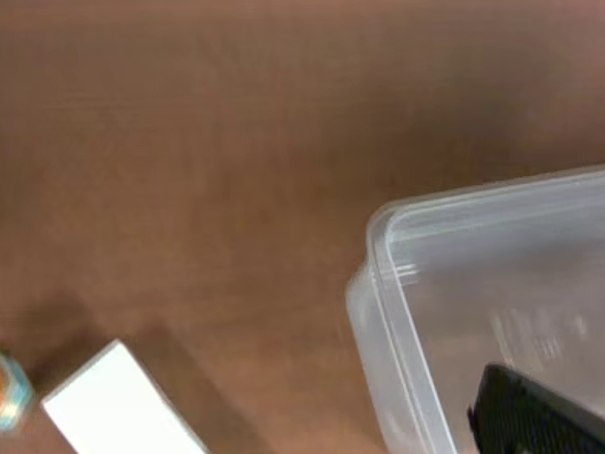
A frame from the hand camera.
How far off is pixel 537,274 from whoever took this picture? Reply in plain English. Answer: Pixel 537,274 sits about 36.3 cm away.
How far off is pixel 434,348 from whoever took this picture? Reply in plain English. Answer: Pixel 434,348 sits about 33.0 cm away.
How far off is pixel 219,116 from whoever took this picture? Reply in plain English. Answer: Pixel 219,116 sits about 37.3 cm away.
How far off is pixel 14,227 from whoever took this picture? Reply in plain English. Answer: Pixel 14,227 sits about 31.1 cm away.
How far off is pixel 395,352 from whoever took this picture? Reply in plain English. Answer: Pixel 395,352 sits about 22.8 cm away.
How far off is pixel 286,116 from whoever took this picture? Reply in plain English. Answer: Pixel 286,116 sits about 38.3 cm away.
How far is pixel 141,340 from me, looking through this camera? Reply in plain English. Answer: About 29.9 cm.
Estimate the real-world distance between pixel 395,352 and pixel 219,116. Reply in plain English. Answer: It comes to 22.6 cm.
